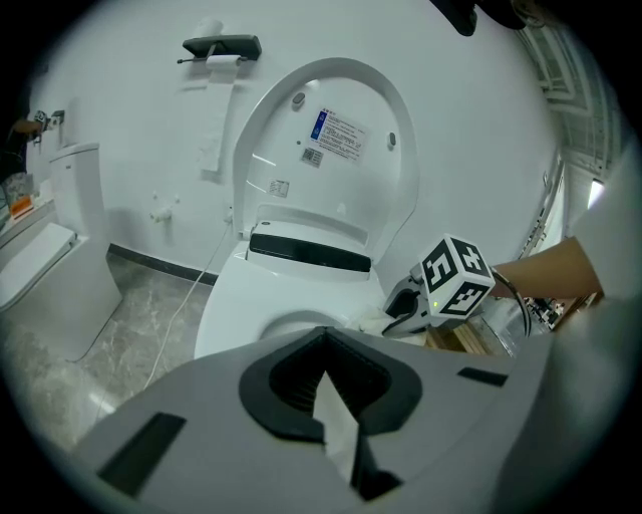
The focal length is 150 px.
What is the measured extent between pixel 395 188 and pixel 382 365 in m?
0.442

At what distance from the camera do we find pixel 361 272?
0.370m

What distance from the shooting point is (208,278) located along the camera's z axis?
2.296 ft

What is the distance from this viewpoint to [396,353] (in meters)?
0.068

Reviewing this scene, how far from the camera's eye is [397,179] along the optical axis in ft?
1.227

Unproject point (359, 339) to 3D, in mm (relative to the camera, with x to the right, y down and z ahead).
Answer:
(24, 53, 88)

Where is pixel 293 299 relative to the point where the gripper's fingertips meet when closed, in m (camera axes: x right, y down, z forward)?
(-0.064, 0.033, 0.183)

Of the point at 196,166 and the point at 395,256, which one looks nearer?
the point at 196,166

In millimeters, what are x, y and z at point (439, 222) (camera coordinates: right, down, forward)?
(619, -178, 664)

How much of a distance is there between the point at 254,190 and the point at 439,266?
0.378 metres

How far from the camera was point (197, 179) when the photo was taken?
459 mm

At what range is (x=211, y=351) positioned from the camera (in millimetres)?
157

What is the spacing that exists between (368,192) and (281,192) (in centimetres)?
22.6

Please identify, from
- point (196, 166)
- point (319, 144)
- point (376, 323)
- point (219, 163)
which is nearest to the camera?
point (376, 323)

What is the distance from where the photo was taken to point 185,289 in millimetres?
640

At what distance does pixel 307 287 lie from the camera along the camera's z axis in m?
0.319

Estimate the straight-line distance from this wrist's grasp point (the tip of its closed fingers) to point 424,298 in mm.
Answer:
174

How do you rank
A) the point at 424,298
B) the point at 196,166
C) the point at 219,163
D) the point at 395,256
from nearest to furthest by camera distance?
1. the point at 424,298
2. the point at 196,166
3. the point at 219,163
4. the point at 395,256

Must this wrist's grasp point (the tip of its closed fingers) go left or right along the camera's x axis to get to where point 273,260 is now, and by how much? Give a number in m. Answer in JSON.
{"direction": "left", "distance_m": 0.108}

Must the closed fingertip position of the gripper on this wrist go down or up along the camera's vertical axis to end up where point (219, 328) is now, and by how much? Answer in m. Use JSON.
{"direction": "down", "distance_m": 0.054}

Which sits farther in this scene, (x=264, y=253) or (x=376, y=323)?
(x=264, y=253)

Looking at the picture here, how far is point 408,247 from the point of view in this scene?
730 mm

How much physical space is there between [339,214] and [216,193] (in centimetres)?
49.5

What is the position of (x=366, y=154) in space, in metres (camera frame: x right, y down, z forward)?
(0.118, -0.268, 0.343)

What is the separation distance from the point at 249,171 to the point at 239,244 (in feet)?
0.548

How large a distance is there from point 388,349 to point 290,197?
0.354 m

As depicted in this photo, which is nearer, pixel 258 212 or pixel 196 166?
pixel 258 212
